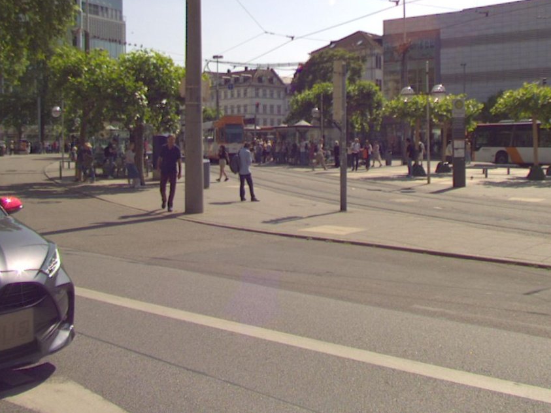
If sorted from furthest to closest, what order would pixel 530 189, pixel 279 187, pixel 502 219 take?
pixel 279 187
pixel 530 189
pixel 502 219

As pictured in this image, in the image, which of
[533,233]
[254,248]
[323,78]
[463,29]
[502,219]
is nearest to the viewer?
[254,248]

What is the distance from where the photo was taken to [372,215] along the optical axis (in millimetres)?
18025

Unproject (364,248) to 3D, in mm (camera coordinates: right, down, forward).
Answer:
(1509, 685, 11358)

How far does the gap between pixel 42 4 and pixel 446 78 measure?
45661 mm

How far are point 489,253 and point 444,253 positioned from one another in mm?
711

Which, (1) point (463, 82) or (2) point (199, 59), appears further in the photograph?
(1) point (463, 82)

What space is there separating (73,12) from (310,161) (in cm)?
1809

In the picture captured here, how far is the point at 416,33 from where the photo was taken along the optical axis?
7016cm

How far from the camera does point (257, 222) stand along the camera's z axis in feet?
50.5

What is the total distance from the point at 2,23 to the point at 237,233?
26105 mm

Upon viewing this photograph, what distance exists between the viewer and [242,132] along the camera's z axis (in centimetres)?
4925

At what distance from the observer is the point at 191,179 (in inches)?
588

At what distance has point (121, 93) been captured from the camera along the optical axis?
22187 millimetres

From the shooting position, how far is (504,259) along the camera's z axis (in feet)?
33.7

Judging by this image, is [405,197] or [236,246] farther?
[405,197]

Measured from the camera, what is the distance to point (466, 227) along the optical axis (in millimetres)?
15322

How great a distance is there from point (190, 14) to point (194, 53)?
0.87 metres

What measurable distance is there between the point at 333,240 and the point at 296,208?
24.1ft

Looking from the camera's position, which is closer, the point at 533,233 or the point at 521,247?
the point at 521,247

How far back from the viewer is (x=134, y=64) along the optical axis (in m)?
23.2

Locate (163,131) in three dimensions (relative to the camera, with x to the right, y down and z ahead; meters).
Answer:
(-4.71, -3.07, 26.95)

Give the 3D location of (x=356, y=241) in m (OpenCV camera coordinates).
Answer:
(1.49, 0.61, 12.16)
